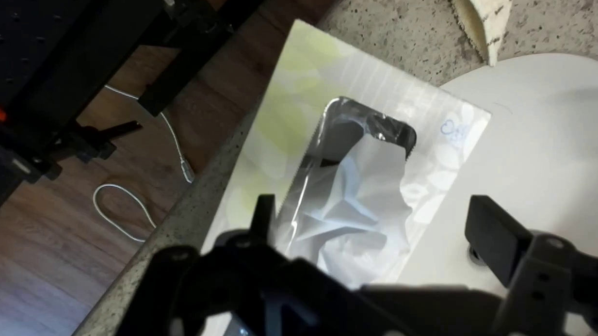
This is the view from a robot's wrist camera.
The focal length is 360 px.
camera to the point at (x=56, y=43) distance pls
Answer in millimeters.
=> Measured from the camera, the point at (x=56, y=43) is 321 mm away.
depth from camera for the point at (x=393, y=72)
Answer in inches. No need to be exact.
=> Looking through the camera, the point at (x=393, y=72) is about 7 in away.
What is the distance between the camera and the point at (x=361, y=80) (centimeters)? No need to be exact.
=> The point at (x=361, y=80) has a depth from the camera of 18 cm.
